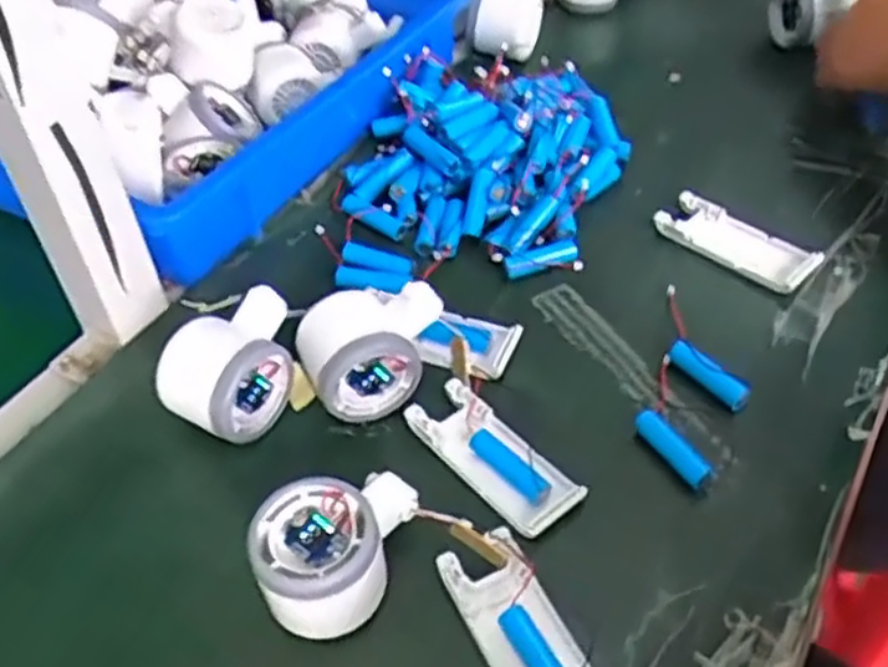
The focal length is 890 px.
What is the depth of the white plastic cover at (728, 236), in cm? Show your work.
Edge pixels: (657, 210), (805, 279)
Physical size ≈ 10.6 cm
Apparent size = √((805 - 657)² + (279 - 210)²) = 163 px
Distance = focal length × physical size / apparent size = 890 × 10.6 / 163 = 57.9 cm
